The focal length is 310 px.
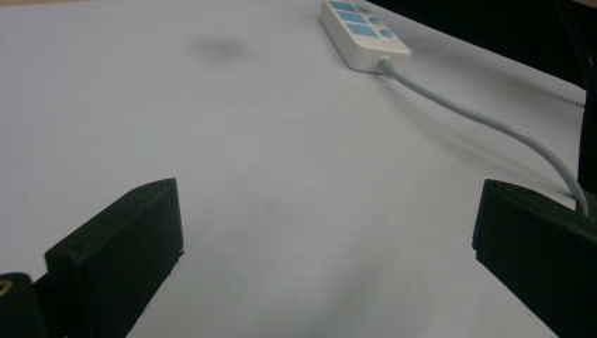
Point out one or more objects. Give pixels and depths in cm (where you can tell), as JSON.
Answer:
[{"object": "power strip", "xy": [362, 33], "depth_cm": 35.5}, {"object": "cord", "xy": [478, 117]}]

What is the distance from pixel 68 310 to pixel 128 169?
0.482 feet

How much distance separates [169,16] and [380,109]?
26.3 cm

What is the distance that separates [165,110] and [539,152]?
0.302 meters

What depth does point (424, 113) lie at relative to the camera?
30.5 centimetres

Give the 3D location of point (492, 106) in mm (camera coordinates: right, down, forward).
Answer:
(222, -72, 349)

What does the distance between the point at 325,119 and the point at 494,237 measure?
19.0cm

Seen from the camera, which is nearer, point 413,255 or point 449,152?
point 413,255

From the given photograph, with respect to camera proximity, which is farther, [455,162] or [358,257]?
[455,162]

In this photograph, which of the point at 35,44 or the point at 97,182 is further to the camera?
the point at 35,44

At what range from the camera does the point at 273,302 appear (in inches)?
5.68

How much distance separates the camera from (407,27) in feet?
1.656

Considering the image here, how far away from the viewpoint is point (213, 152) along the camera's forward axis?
208 millimetres

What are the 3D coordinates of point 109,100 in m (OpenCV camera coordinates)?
(-0.141, -0.051, 0.226)

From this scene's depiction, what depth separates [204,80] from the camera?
0.270 m

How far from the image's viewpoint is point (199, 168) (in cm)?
19.5

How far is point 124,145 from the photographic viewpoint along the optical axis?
197mm

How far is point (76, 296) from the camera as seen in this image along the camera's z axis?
0.172 feet
